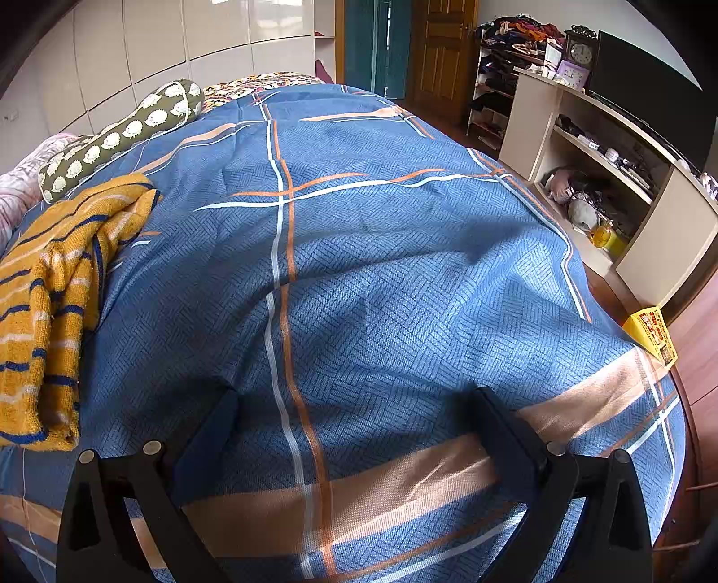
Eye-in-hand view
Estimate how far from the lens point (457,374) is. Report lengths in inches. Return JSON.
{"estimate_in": 4.0}
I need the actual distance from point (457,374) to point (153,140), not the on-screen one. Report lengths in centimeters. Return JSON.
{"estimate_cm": 57.0}
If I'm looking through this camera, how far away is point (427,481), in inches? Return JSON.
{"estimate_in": 3.1}
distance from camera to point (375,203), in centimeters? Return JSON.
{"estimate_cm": 17.3}
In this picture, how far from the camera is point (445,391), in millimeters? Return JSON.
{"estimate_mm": 99}
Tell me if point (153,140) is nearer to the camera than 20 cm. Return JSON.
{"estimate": false}
